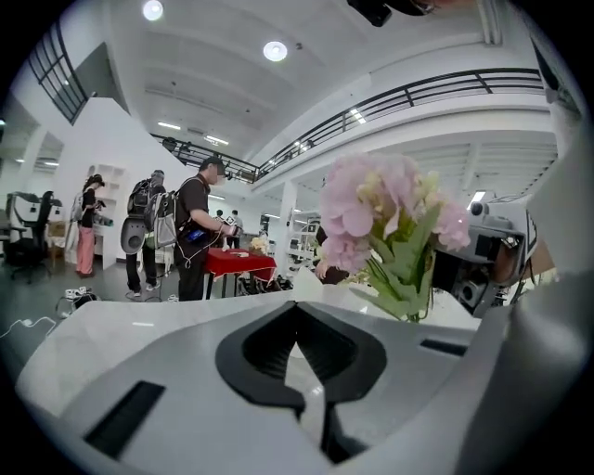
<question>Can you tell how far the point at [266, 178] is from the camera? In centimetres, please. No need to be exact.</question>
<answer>382</answer>
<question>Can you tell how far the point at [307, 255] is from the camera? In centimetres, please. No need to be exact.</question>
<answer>264</answer>
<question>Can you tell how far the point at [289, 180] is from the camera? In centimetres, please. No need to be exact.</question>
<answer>304</answer>
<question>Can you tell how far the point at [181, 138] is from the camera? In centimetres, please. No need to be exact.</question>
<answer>497</answer>
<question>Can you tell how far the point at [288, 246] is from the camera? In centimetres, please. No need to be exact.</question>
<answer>308</answer>
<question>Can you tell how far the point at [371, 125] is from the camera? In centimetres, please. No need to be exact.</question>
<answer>151</answer>
